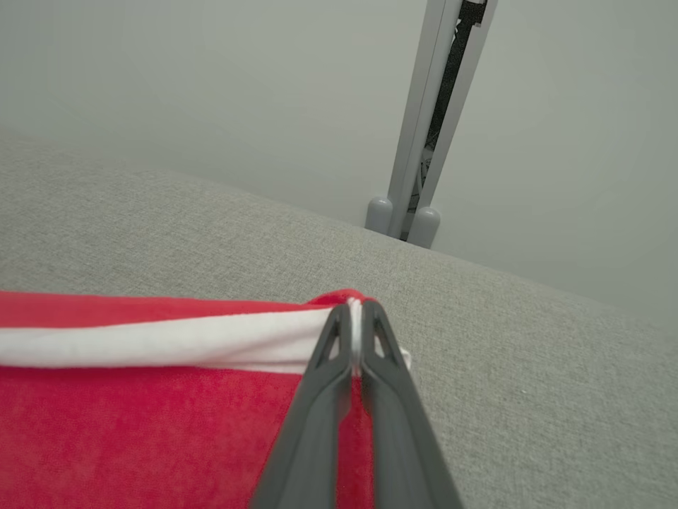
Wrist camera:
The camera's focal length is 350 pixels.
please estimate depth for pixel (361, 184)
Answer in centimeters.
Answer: ~48.7 centimeters
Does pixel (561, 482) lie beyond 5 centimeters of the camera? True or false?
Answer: true
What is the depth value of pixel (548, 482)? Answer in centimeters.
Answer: ~12.6 centimeters
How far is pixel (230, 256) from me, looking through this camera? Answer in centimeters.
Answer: ~21.9 centimeters
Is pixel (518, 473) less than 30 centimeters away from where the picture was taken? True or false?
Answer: true
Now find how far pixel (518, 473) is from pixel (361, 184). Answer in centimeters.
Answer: ~40.5 centimeters
